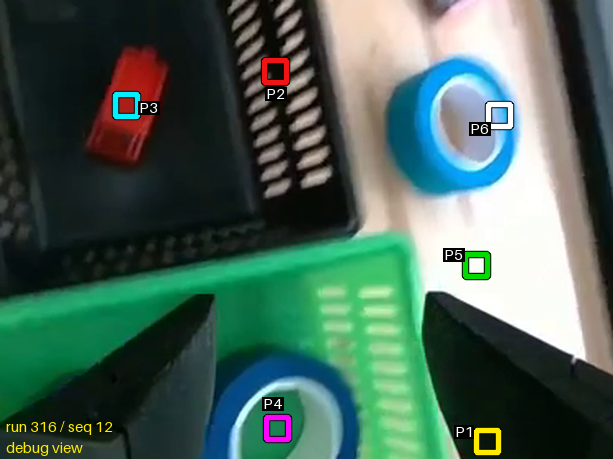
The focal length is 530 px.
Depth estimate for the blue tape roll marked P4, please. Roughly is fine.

21 centimetres

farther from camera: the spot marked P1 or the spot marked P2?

the spot marked P2

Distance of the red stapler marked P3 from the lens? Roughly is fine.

17 centimetres

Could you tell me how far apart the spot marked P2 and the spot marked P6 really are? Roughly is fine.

12 centimetres

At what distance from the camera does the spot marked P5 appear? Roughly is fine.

27 centimetres

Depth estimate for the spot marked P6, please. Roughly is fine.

25 centimetres

